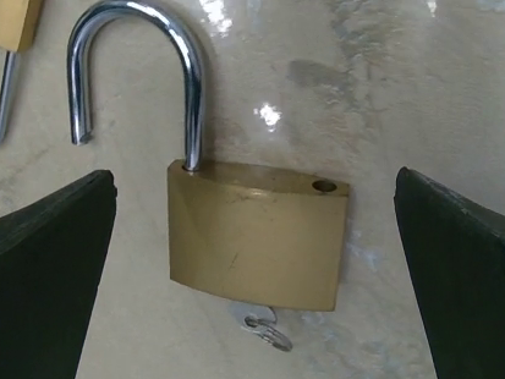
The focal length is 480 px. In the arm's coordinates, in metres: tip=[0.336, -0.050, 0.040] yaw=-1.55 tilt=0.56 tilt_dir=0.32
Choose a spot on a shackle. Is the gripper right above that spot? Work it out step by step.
Shackle: at (114, 7)
Going straight down, the gripper lands at: (270, 142)
Gap right in the picture ≈ -0.054 m
Gap up in the picture ≈ 0.048 m
Picture right, in the arm's axes = (cos(yaw), sin(yaw)) = (cos(-1.55), sin(-1.55)) = (0.021, -1.000)
Picture up, in the arm's axes = (-sin(yaw), cos(yaw)) = (1.000, 0.021)
Move = gap right × picture right + gap up × picture up = -0.054 × (0.021, -1.000) + 0.048 × (1.000, 0.021) = (0.047, 0.055) m
New position = tip + move = (0.336, -0.050) + (0.047, 0.055) = (0.383, 0.005) m
Distance to move = √(0.047² + 0.055²) = 0.072 m
Lined up (within 0.02 m)? 0.072 ≥ 0.02, so no
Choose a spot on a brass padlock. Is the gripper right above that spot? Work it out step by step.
Brass padlock: at (257, 231)
Going straight down, the gripper lands at: (270, 142)
Gap right in the picture ≈ -0.002 m
Gap up in the picture ≈ -0.027 m
Picture right, in the arm's axes = (cos(yaw), sin(yaw)) = (cos(-1.55), sin(-1.55)) = (0.021, -1.000)
Picture up, in the arm's axes = (-sin(yaw), cos(yaw)) = (1.000, 0.021)
Move = gap right × picture right + gap up × picture up = -0.002 × (0.021, -1.000) + (-0.027) × (1.000, 0.021) = (-0.027, 0.001) m
New position = tip + move = (0.336, -0.050) + (-0.027, 0.001) = (0.309, -0.049) m
Distance to move = √((-0.027)² + 0.001²) = 0.027 m
Lined up (within 0.02 m)? 0.027 ≥ 0.02, so no
